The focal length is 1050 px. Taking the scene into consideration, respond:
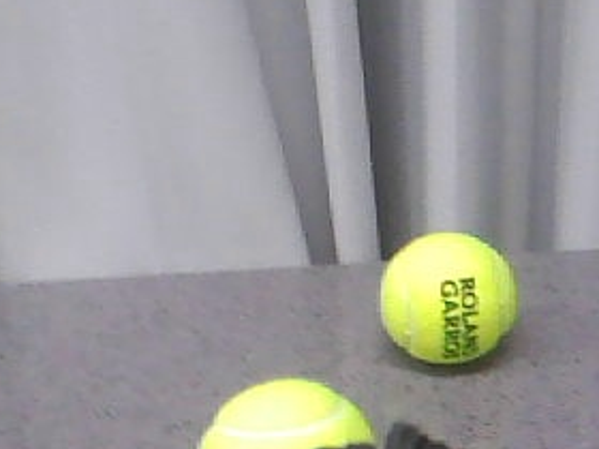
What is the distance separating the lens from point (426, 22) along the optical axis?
61.6cm

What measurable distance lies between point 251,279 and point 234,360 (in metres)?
0.104

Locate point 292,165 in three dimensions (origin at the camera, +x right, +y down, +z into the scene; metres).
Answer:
(-0.004, -0.037, 0.658)

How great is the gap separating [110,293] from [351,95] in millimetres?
191

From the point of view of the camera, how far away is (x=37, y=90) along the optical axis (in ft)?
2.082

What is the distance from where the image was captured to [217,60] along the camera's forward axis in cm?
62.1

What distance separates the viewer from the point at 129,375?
1.816 feet

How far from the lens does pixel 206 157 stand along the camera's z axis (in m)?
0.644

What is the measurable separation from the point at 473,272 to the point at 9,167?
1.009 ft

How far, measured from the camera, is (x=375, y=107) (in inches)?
25.47

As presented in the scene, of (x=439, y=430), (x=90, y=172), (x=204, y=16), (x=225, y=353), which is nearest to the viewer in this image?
(x=439, y=430)

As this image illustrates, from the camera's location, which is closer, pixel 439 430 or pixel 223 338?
pixel 439 430

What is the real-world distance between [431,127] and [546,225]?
10.3 centimetres

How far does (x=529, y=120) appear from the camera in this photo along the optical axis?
0.645m

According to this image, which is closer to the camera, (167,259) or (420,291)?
(420,291)

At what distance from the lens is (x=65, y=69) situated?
62.9 centimetres

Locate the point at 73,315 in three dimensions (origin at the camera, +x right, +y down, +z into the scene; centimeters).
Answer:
(-13.2, 5.4, 62.8)

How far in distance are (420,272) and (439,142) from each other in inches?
6.27

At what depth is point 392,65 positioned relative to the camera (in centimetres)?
63.6

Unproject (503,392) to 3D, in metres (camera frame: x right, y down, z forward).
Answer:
(0.099, 0.082, 0.502)

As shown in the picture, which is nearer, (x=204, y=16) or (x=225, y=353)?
(x=225, y=353)

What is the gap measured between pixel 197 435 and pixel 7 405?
109 mm

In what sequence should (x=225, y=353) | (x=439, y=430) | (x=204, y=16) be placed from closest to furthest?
(x=439, y=430), (x=225, y=353), (x=204, y=16)
